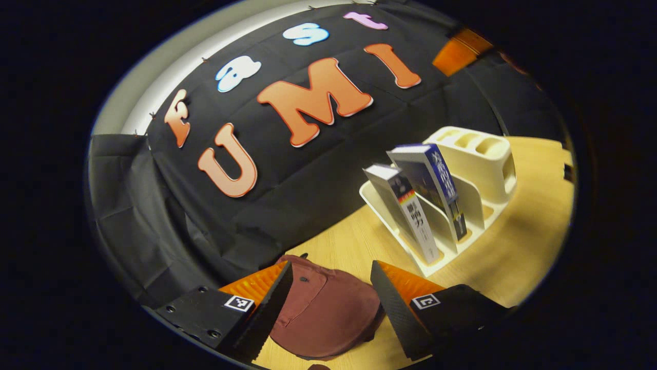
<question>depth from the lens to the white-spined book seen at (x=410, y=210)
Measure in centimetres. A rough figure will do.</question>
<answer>24 centimetres</answer>
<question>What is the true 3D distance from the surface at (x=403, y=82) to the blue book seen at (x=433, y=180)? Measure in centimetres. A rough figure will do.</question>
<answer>56 centimetres</answer>
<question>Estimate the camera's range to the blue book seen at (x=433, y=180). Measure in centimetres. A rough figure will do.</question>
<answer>24 centimetres</answer>
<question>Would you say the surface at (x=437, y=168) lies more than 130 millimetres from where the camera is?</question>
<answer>Yep</answer>
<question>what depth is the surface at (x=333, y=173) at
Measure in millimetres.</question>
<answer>664 millimetres</answer>
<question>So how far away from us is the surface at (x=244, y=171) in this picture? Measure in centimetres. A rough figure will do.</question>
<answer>63 centimetres</answer>
